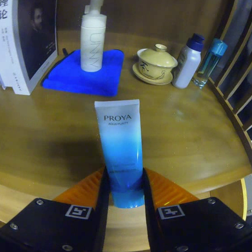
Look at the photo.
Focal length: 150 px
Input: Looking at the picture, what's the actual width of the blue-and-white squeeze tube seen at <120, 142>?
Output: 3.3 cm.
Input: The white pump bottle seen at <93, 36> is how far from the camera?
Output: 21.3 cm.
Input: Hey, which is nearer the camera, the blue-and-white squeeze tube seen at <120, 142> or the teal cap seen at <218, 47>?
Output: The blue-and-white squeeze tube.
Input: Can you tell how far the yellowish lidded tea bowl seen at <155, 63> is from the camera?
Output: 24.7 cm.
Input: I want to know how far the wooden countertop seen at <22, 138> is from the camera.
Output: 16.7 cm.
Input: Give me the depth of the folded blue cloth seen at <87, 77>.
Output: 25.0 cm.
